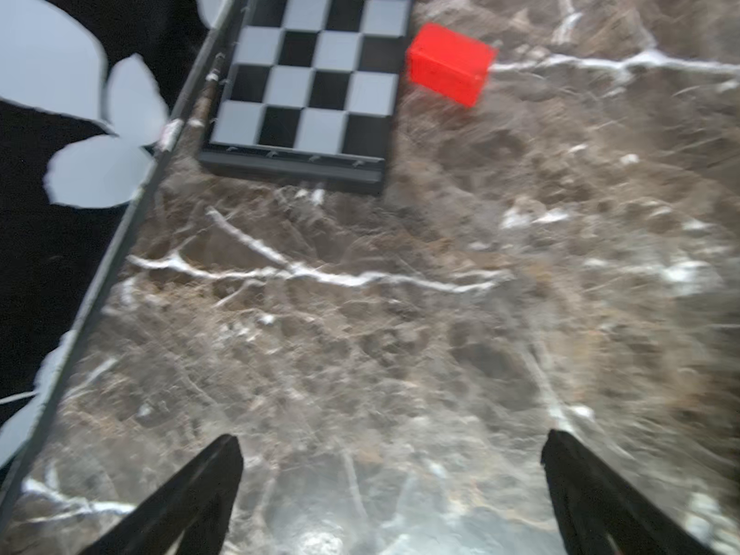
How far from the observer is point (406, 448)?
8.08 inches

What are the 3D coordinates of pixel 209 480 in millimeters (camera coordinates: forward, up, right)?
(84, -49, -41)

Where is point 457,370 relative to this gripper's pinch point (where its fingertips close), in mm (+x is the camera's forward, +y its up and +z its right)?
(113, -11, 53)

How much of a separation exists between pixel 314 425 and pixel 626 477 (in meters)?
0.20

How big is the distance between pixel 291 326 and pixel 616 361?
0.727ft

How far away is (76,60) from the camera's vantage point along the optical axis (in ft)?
0.83

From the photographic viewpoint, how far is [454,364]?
0.21m

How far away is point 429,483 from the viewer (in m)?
0.20

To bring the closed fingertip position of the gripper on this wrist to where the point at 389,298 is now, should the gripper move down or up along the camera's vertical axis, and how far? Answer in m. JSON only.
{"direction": "up", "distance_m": 0.034}

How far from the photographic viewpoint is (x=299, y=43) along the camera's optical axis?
24.1 cm

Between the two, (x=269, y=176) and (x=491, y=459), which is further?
(x=269, y=176)

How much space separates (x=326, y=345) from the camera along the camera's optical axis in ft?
0.74

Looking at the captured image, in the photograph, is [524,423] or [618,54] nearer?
[524,423]

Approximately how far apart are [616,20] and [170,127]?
423mm

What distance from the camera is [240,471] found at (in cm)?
10.1

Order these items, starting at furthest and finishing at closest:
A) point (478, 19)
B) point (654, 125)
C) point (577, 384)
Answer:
point (478, 19)
point (654, 125)
point (577, 384)

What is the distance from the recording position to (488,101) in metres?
0.24

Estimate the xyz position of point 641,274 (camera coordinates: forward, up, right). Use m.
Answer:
(0.202, 0.002, 0.186)

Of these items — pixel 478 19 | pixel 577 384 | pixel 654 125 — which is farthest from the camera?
pixel 478 19

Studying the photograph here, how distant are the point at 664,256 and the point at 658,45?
6.44 inches

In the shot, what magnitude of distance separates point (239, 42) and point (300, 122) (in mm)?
90

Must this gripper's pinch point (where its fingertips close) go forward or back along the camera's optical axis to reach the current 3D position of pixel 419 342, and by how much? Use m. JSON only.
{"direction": "forward", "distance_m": 0.120}

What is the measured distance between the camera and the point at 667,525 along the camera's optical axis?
5.8 centimetres

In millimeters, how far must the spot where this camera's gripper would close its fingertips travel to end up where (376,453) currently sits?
127

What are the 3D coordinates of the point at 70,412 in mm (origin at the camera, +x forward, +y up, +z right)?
(245, -93, -219)

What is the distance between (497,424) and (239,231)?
229 millimetres

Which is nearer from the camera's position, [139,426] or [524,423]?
[524,423]
